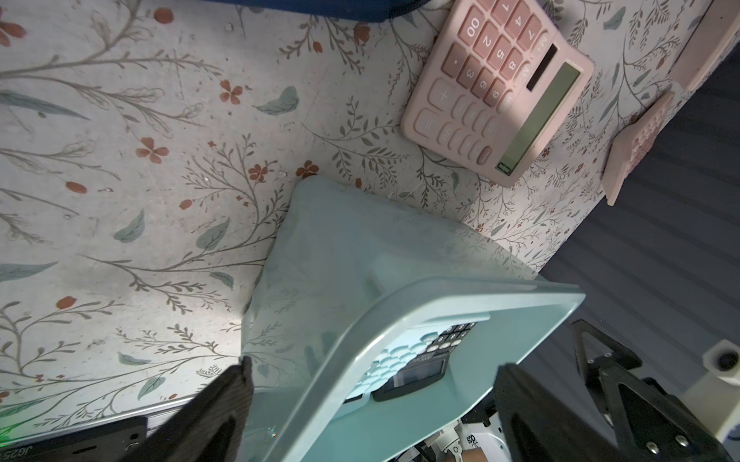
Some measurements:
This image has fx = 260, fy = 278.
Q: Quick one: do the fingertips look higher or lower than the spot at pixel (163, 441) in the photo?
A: Higher.
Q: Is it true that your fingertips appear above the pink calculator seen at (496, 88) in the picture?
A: No.
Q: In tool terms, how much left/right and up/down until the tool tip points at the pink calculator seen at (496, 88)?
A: Right: 10.4 centimetres, up: 8.9 centimetres.
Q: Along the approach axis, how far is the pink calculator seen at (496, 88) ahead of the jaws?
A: 17.7 centimetres.
